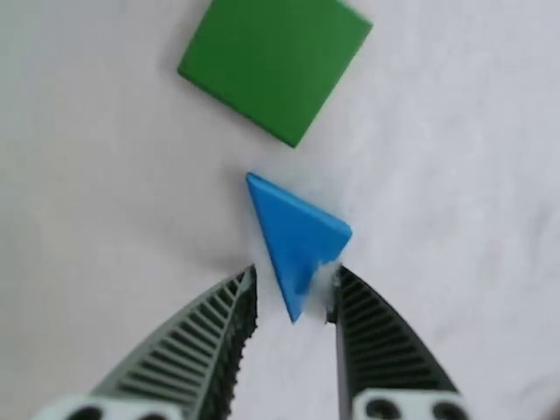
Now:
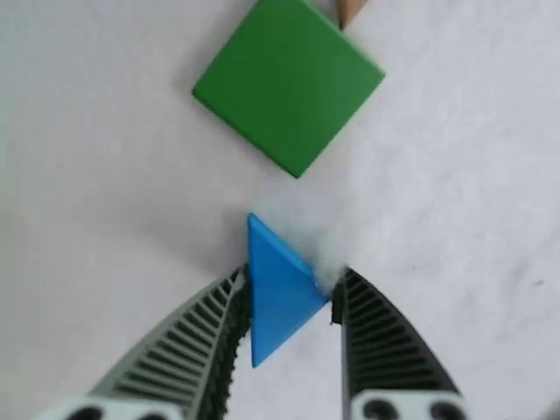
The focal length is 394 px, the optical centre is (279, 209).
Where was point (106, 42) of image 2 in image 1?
[88, 30]
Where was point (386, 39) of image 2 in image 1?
out of view
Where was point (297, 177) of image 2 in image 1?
[293, 146]
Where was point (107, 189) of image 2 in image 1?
[109, 178]
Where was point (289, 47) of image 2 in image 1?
[268, 10]
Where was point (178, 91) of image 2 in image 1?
[165, 72]
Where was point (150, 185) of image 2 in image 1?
[150, 169]
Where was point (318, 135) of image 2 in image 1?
[308, 97]
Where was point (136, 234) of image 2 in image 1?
[143, 219]
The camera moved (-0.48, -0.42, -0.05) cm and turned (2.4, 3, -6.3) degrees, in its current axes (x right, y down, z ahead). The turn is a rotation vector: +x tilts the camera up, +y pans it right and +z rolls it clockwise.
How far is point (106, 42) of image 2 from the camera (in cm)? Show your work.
In image 1: (88, 30)
Lens distortion: small
Without the rotation = (88, 30) rotated by (-2.4, -3, 6.3) degrees = (86, 24)
Shift in x = 86 - 106 = -20 px
Pixels from centre = 86 - 279 = -193 px
Depth = (focal length × move right - pixels from centre × move ahead) / shift = (394 × (-0.48) - (-193) × (-0.05)) / (-20) = (-189.12 - 9.65) / (-20) = -198.77 / (-20) = 9.9 cm
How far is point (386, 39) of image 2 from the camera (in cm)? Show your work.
In image 1: out of view, so can't triangulate
Depth ≈ 10.3 cm
